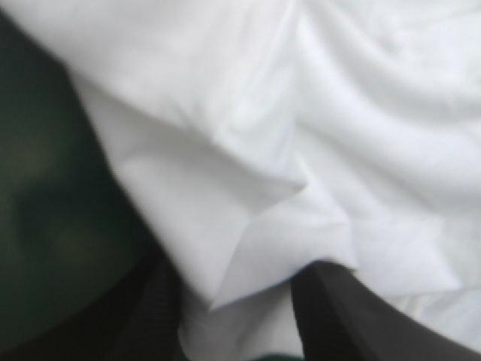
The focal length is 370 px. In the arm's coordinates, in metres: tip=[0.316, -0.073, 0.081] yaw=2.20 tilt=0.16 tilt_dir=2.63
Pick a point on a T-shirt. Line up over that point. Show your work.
T-shirt: at (286, 134)
Going straight down, the gripper lands at: (242, 259)
Offset right in the picture ~ 0.016 m
Offset up in the picture ~ 0.040 m
Picture right, in the arm's axes = (cos(yaw), sin(yaw)) = (cos(2.20), sin(2.20)) = (-0.589, 0.808)
Picture up, in the arm's axes = (-sin(yaw), cos(yaw)) = (-0.808, -0.589)
Move = offset right * picture right + offset up * picture up = 0.016 * (-0.589, 0.808) + 0.040 * (-0.808, -0.589) = (-0.042, -0.011) m
Goal = tip + move = (0.316, -0.073) + (-0.042, -0.011) = (0.274, -0.084) m
Distance to move = sqrt((-0.042)**2 + (-0.011)**2) = 0.043 m
Already lined up (within 0.02 m)? 0.043 >= 0.02, so no
